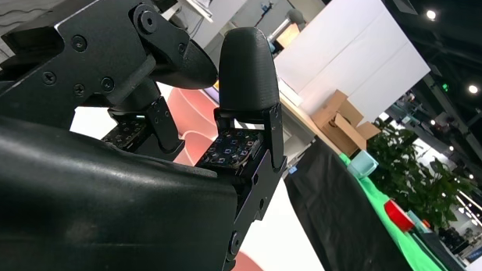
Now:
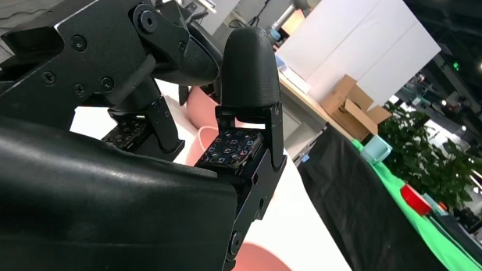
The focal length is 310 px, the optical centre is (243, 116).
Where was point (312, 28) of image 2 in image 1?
[307, 42]
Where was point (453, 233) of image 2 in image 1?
[435, 250]
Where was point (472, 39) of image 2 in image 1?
[461, 62]
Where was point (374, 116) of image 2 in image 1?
[363, 132]
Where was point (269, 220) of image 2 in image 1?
[250, 228]
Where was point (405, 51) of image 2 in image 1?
[396, 70]
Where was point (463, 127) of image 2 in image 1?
[451, 147]
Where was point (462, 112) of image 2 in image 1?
[450, 133]
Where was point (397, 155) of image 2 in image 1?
[385, 171]
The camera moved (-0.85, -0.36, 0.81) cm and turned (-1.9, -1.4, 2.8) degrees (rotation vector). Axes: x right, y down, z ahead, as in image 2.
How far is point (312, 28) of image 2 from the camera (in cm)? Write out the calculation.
In image 1: (307, 42)
Lens distortion: small
With the camera's turn undone = (307, 42) rotated by (1.9, 1.4, -2.8) degrees = (312, 27)
Parallax in y = 27 − 28 = -1 px, too small to triangulate
Estimated depth ≈ 223.3 cm
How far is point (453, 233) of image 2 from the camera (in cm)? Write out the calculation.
In image 1: (435, 250)
Lens distortion: small
With the camera's turn undone = (435, 250) rotated by (1.9, 1.4, -2.8) degrees = (449, 230)
Parallax in x = 449 − 453 = -4 px, too small to triangulate
Estimated depth ≈ 107.7 cm
